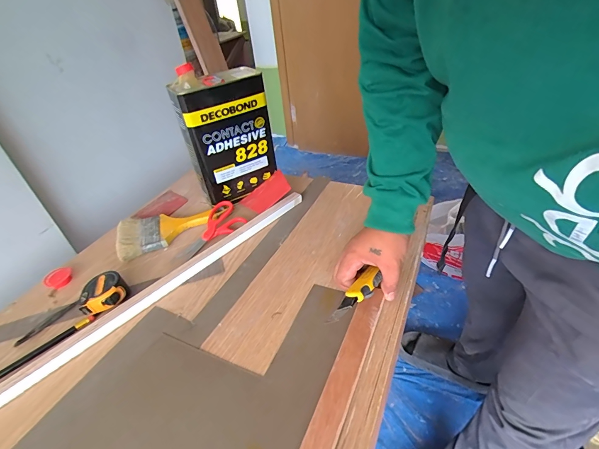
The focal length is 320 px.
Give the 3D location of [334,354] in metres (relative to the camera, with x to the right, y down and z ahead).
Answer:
(0.045, 0.165, 0.410)

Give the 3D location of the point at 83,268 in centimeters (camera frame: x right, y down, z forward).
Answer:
(-39.9, 8.2, 59.7)

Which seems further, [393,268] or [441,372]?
[441,372]

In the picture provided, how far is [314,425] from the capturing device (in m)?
0.33

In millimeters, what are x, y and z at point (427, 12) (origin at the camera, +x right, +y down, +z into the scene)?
(95, -158, 240)

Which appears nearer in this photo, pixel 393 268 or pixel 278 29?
pixel 393 268

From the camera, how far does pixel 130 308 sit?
492 mm

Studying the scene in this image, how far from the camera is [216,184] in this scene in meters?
0.66

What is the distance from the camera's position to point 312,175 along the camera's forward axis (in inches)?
80.64

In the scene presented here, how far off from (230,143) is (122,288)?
318 millimetres

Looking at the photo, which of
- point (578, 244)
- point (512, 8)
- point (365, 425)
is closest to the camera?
point (512, 8)

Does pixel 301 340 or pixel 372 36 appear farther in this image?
pixel 301 340

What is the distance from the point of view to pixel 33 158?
24.15 inches

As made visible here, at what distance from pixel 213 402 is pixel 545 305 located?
0.43 metres

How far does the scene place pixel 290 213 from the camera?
664 mm

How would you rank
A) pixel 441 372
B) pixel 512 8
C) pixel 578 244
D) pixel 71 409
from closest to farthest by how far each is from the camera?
1. pixel 512 8
2. pixel 578 244
3. pixel 71 409
4. pixel 441 372

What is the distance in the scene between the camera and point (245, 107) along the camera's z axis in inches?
23.93

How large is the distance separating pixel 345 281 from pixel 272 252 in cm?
17.4

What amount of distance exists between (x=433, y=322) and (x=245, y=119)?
93.7 centimetres

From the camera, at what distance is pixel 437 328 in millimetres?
1106

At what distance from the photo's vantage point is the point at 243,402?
376mm

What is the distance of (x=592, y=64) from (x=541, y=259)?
34.0cm

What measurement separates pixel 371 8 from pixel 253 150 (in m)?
0.36
